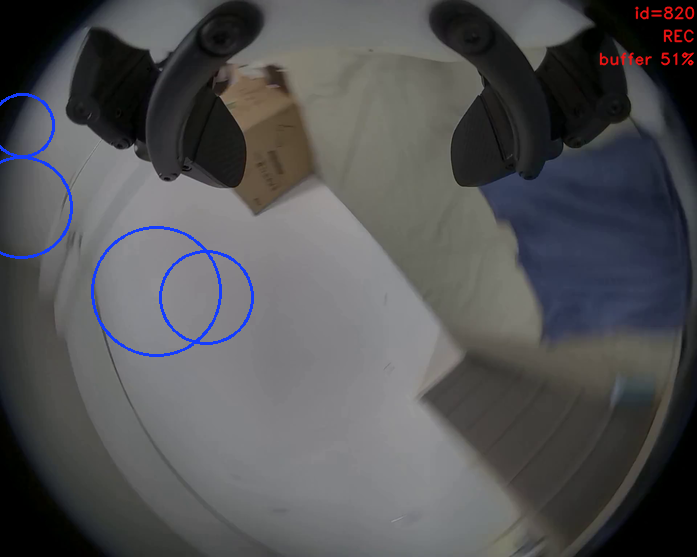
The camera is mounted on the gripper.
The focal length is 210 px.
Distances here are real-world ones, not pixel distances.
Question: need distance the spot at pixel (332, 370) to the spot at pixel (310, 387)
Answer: 0.163 m.

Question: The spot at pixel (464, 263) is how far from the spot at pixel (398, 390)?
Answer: 0.831 m.

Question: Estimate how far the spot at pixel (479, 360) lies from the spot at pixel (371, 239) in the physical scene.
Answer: 0.885 m.

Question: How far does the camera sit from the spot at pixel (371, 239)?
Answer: 1.183 m.

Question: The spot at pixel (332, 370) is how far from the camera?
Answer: 1.071 m.

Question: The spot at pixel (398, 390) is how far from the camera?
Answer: 1.054 m.

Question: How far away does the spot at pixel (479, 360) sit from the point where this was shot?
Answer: 0.827 m.

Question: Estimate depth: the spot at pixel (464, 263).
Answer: 0.613 m.

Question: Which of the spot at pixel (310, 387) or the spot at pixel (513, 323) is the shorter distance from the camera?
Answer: The spot at pixel (513, 323).

